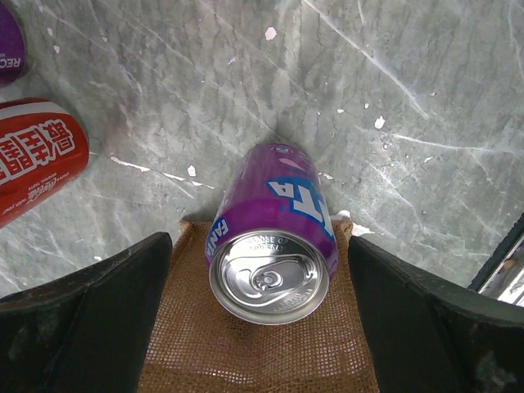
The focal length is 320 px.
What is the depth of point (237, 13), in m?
0.200
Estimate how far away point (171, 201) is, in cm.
26.1
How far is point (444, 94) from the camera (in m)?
0.212
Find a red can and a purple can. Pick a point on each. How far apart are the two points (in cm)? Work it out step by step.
Red can: at (44, 143), depth: about 19.3 cm
Purple can: at (272, 253), depth: about 13.9 cm
Gap across the image: about 14.8 cm
Depth gap = 19.3 - 13.9 = 5.4 cm
Distance = sqrt(gap across the image^2 + depth gap^2) = sqrt(14.8^2 + 5.4^2) = 15.8 cm
